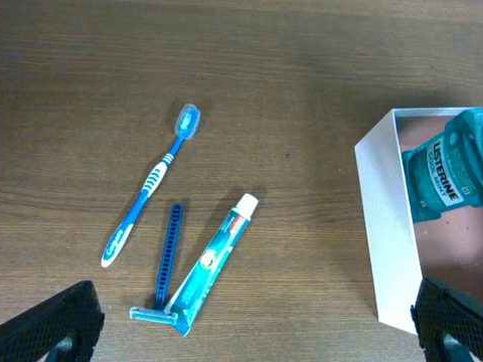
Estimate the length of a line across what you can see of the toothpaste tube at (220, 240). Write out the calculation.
Actual span ~ 14.2 cm
Opposite edges: (173, 326), (246, 194)
Apparent span = sqrt((246 - 173)**2 + (326 - 194)**2) = 151 px
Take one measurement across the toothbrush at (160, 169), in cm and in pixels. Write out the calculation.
Actual span ~ 18.4 cm
Opposite edges: (107, 267), (195, 108)
Apparent span = sqrt((195 - 107)**2 + (267 - 108)**2) = 182 px
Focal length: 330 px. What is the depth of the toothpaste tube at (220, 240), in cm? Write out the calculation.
Depth = focal length * actual span / apparent span = 330 * 14.2 / 151 = 31.0 cm
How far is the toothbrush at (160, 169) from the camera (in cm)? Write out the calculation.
Depth = focal length * actual span / apparent span = 330 * 18.4 / 182 = 33.4 cm
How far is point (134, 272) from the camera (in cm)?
32.2
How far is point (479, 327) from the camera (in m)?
0.068
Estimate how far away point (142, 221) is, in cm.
33.6
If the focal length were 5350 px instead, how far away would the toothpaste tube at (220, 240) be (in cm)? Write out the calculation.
Depth = focal length * actual span / apparent span = 5350 * 14.2 / 151 = 503.1 cm
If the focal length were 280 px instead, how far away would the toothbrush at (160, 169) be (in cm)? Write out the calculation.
Depth = focal length * actual span / apparent span = 280 * 18.4 / 182 = 28.3 cm
